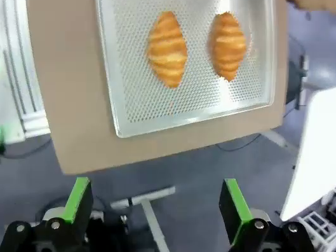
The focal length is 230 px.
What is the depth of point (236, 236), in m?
0.097
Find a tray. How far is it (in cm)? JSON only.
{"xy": [124, 56], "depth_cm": 41.9}
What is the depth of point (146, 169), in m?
1.619
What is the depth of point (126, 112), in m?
0.457
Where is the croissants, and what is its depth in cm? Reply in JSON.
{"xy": [167, 48], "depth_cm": 39.2}
